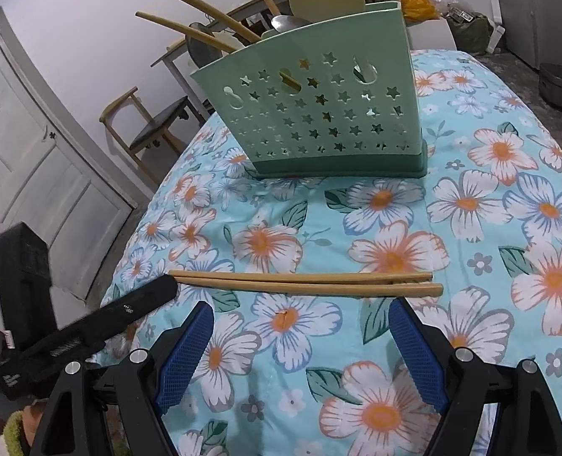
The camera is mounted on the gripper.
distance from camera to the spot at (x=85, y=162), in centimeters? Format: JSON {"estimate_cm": 136.9}
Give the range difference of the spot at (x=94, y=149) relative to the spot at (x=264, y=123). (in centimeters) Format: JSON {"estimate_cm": 106.5}
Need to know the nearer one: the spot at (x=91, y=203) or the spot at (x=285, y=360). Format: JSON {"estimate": "spot at (x=285, y=360)"}
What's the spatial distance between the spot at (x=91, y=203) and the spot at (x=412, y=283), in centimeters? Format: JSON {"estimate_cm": 192.3}
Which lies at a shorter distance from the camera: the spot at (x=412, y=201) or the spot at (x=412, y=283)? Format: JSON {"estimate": "spot at (x=412, y=283)"}
